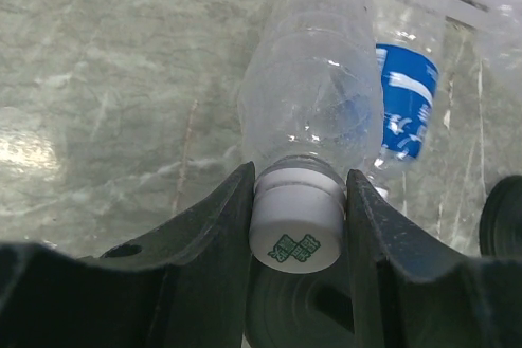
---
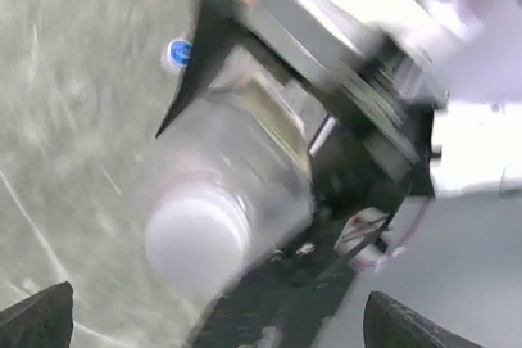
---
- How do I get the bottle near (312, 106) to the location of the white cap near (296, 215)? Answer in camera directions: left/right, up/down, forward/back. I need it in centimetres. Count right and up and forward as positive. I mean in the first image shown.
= -0.4, -3.4, -3.2
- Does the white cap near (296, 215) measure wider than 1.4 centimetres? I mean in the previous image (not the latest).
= yep
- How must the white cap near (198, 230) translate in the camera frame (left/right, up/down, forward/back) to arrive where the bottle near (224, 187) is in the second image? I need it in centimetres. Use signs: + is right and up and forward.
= 0.9, 1.8, 1.7
